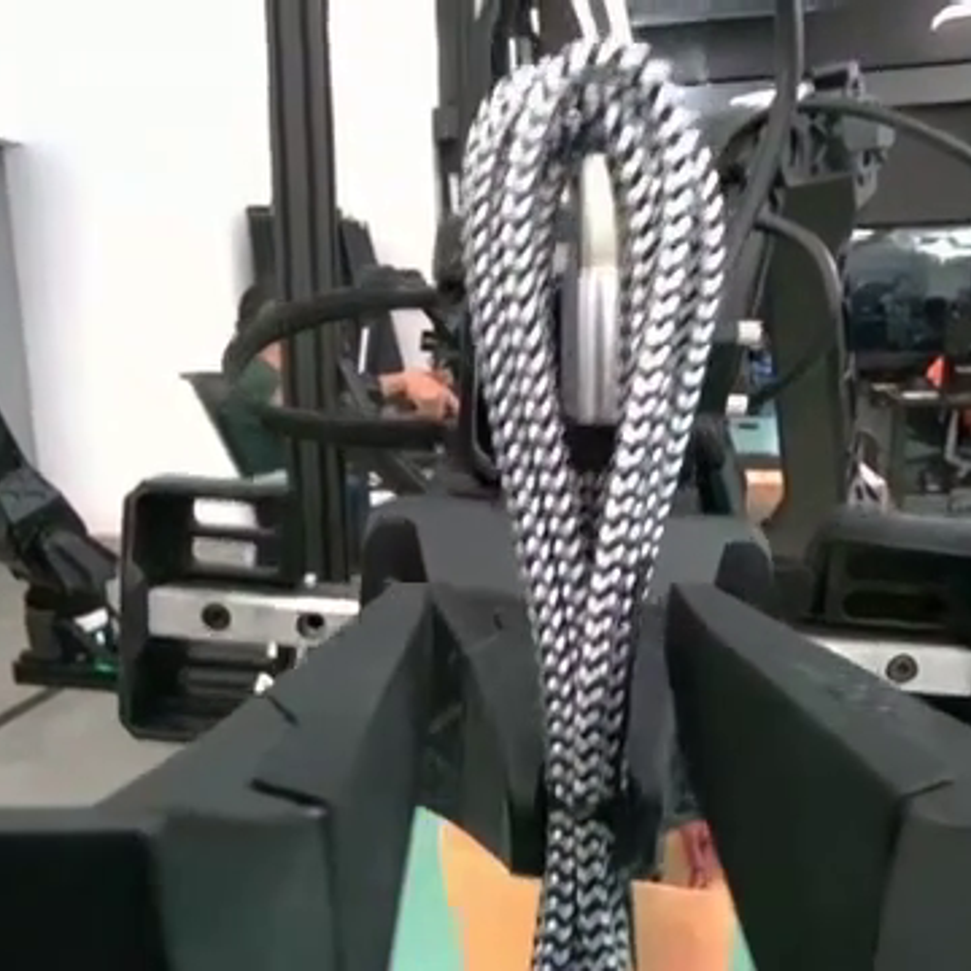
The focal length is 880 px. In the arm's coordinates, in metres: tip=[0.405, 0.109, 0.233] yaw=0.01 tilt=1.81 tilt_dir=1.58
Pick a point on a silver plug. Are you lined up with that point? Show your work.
Silver plug: pixel (592, 271)
Spot straight below the gripper: (571, 627)
Gap right in the picture: about 0.001 m
Gap up in the picture: about -0.007 m (measured in the arm's xy plane; from this camera angle, the point appears above the landing spot)
Picture right, in the arm's axes = (cos(yaw), sin(yaw)) = (cos(0.01), sin(0.01)) = (1.000, 0.010)
Picture up, in the arm's axes = (-sin(yaw), cos(yaw)) = (-0.010, 1.000)
Move = gap right * picture right + gap up * picture up = 0.001 * (1.000, 0.010) + (-0.007) * (-0.010, 1.000) = (0.001, -0.007) m
New position = tip + move = (0.405, 0.109) + (0.001, -0.007) = (0.406, 0.102) m
Length of the move = sqrt(0.001^2 + (-0.007)^2) = 0.007 m
Lined up (within 0.02 m)? 0.007 < 0.02, so yes
